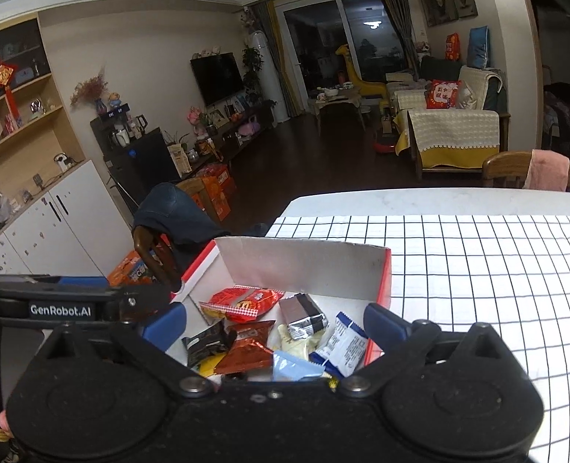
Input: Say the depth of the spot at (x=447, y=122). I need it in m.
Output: roughly 1.54 meters
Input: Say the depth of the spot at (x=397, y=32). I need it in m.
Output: roughly 3.39 meters
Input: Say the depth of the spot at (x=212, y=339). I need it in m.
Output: roughly 0.34 meters
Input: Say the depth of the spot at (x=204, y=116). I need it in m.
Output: roughly 3.02 meters
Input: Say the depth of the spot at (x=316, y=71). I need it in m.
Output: roughly 4.22 meters
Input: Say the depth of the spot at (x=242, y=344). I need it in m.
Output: roughly 0.32 meters
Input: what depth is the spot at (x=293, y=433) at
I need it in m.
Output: roughly 0.04 meters
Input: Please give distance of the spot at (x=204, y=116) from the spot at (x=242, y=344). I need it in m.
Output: roughly 3.24 meters
